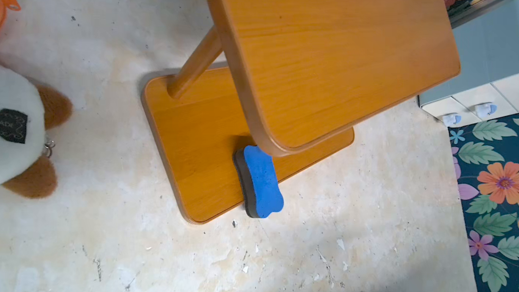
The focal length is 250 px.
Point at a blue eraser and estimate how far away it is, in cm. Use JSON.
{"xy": [263, 199], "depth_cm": 25.3}
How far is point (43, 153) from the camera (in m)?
0.192
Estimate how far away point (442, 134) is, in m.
0.608
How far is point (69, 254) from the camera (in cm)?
19.2
